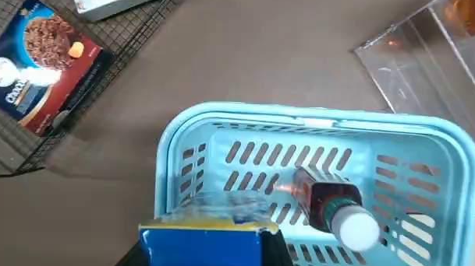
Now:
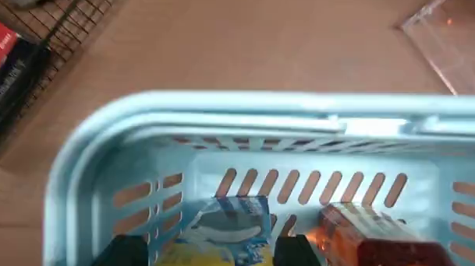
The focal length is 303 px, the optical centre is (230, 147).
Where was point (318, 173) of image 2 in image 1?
[294, 146]
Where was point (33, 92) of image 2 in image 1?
[100, 83]
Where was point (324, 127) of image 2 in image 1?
[294, 123]
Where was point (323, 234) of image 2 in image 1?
[295, 186]
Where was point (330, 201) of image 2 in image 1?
[301, 165]
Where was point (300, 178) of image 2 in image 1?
[283, 149]
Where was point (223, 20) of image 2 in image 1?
[236, 39]
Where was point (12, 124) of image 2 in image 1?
[84, 105]
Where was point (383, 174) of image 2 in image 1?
[336, 148]
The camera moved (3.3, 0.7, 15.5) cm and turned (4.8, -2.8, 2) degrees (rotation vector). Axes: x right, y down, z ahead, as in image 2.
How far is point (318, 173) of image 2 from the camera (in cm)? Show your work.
In image 1: (294, 146)
Lens distortion: small
Without the rotation = (294, 146) rotated by (-4.8, 2.8, -2) degrees = (310, 169)
Disparity in x = 310 - 318 = -8 px, too small to triangulate
Estimated depth ~ 31.2 cm
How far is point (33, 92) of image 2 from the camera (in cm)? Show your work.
In image 1: (100, 83)
Lens distortion: small
Without the rotation = (100, 83) rotated by (-4.8, 2.8, -2) degrees = (117, 114)
Disparity in x = 117 - 33 = 84 px
Pixels from centre = 117 - 230 = -113 px
Depth = (focal length * move right - pixels from centre * move ahead) / disparity = (303 * 3.3 - (-113) * 15.5) / 84 = (999.9 - (-1751.5)) / 84 = 2751.4 / 84 = 32.8 cm
